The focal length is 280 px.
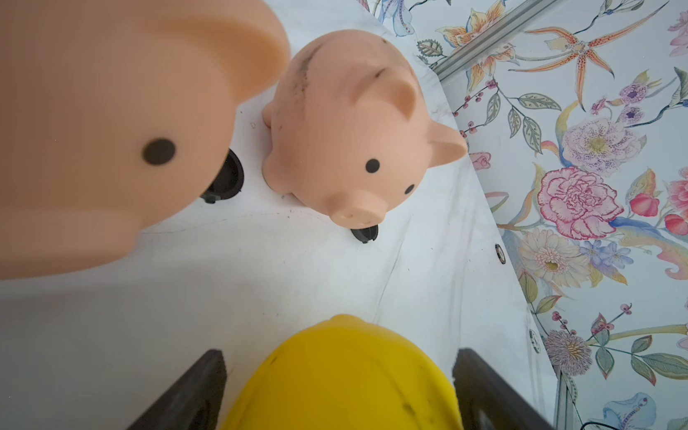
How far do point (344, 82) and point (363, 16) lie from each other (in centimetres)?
38.9

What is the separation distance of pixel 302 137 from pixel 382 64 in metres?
0.054

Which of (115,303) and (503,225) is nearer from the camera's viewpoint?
(115,303)

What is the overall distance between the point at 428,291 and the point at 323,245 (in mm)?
153

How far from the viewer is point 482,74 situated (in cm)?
71.6

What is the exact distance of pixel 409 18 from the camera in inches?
23.21

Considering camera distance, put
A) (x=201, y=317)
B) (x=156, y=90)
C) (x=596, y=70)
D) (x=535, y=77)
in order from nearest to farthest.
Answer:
(x=156, y=90)
(x=201, y=317)
(x=596, y=70)
(x=535, y=77)

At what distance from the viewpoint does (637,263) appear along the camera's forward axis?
0.561 meters

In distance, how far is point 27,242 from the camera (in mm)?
56

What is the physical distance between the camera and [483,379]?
8.1 centimetres

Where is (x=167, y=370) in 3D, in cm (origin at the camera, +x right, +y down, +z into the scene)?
(-7.4, 6.1, 11.7)

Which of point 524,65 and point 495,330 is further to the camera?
point 524,65

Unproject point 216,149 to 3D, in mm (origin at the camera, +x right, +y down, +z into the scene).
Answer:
(-38, -18, 82)

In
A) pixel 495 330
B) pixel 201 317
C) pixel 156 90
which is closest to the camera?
pixel 156 90

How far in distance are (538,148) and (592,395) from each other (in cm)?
51.6

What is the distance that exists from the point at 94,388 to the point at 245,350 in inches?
2.32

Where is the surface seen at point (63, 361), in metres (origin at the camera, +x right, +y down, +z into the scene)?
(-0.097, 0.048, 0.096)

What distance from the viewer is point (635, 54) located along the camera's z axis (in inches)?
21.61

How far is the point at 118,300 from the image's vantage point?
11.2 cm

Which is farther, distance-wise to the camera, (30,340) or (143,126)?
(30,340)

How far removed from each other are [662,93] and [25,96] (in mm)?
839

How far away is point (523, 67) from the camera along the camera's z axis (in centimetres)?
66.2

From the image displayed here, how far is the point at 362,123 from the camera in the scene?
0.450 ft
